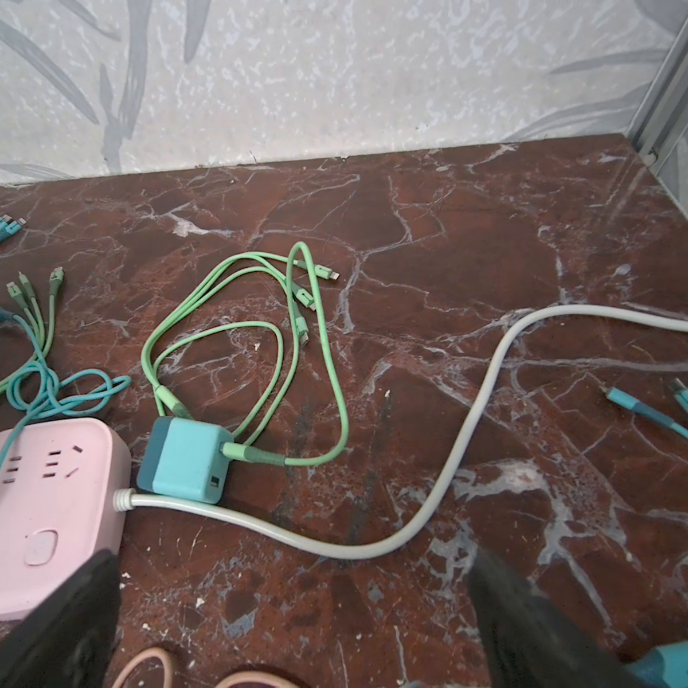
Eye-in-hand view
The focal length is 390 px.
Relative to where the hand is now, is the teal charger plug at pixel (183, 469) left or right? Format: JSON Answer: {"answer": "left"}
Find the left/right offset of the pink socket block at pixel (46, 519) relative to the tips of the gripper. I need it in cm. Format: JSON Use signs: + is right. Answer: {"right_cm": -13.2}
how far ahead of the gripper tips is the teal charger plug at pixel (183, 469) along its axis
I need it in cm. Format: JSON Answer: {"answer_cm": 10.6}
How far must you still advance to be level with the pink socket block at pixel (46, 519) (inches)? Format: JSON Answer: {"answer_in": 3.6}
